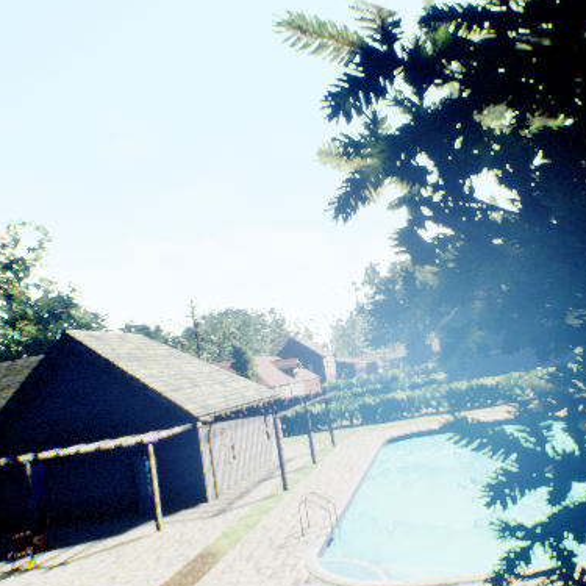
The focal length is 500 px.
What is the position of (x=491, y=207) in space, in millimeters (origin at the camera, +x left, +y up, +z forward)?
(-1511, 646, 3678)

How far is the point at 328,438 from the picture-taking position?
3213 cm

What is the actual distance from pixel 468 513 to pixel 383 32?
21.4 m

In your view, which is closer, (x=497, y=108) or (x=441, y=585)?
(x=497, y=108)

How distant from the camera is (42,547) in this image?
1768cm

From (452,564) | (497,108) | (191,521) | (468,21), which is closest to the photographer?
(468,21)

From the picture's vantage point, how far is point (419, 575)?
11395mm

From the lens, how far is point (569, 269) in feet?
9.77

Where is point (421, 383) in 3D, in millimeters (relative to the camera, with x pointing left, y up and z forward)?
(-13927, -9806, 52114)

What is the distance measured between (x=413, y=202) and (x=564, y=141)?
3.72 ft

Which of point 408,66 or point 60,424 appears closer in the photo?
point 408,66

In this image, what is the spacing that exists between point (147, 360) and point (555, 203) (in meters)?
22.6

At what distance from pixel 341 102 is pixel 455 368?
7114 cm

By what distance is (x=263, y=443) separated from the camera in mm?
26763

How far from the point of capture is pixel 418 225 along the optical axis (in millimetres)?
3801

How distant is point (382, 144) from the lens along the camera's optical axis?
10.9 ft

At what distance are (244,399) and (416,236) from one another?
74.4 ft

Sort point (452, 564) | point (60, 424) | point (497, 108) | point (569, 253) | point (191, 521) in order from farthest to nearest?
point (60, 424) → point (191, 521) → point (452, 564) → point (497, 108) → point (569, 253)

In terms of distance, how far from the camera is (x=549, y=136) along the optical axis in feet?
10.1

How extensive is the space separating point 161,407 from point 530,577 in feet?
66.3

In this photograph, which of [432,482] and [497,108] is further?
[432,482]

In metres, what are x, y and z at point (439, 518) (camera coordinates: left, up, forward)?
(-6.31, -9.63, 20.29)

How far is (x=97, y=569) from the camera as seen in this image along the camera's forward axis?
561 inches
